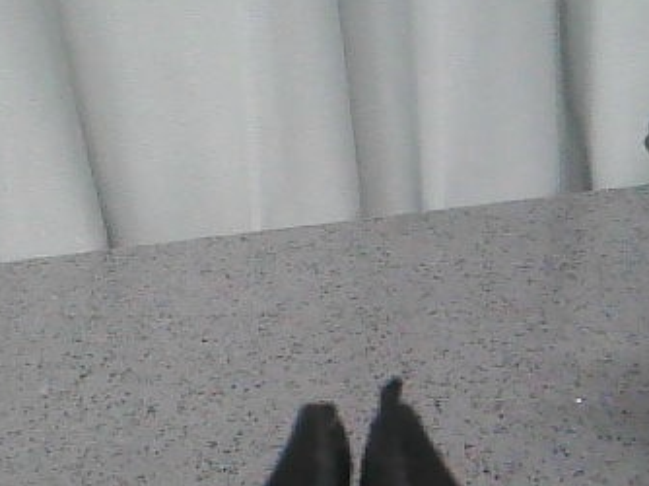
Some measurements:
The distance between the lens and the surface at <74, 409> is 46.3 centimeters.
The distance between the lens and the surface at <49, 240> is 58.6 centimeters.
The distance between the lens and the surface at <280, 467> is 9.5 centimeters.
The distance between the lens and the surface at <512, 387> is 45.2 centimeters.
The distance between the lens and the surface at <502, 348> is 48.0 centimeters.
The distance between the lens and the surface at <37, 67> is 53.5 centimeters.
